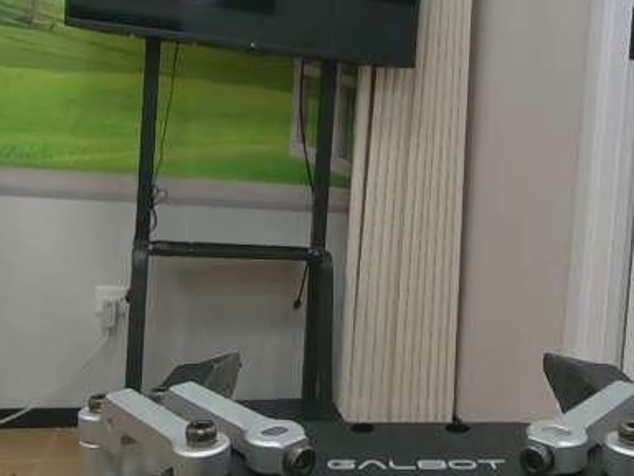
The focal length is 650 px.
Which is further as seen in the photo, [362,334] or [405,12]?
[362,334]

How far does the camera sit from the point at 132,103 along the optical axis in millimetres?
1956

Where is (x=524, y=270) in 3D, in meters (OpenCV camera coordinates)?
(0.571, 0.089, 1.742)

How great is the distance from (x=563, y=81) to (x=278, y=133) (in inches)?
34.77

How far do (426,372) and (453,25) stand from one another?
3.617 feet

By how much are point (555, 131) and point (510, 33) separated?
0.389m

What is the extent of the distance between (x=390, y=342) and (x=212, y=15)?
1102mm

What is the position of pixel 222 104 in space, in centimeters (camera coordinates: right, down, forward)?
(-28.9, -41.1, 200.6)

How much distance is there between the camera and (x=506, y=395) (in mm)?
1821

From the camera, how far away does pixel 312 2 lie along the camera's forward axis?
1.782m

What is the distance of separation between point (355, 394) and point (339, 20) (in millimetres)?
1126

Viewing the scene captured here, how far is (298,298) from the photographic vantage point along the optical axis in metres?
2.111

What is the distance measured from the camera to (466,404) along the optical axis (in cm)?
204.9

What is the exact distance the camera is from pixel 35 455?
182.3 cm

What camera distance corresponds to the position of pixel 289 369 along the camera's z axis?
2142 mm

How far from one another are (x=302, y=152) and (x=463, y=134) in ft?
1.681

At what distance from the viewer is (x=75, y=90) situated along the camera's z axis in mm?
1922

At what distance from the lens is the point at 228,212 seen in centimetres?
204.6

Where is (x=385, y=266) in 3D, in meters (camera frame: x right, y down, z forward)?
(0.216, 0.089, 2.003)

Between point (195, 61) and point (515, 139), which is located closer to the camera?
point (515, 139)
